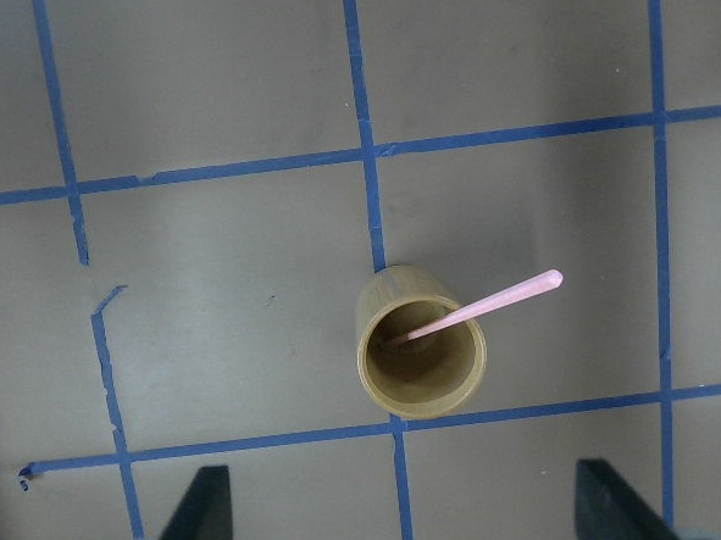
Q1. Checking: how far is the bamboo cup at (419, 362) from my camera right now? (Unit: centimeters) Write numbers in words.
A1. Forty-five centimetres.

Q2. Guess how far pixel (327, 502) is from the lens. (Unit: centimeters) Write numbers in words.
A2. Fifty-one centimetres.

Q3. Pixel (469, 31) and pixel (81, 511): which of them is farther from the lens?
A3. Pixel (81, 511).

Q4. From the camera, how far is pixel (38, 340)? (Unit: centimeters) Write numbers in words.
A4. Forty-nine centimetres.

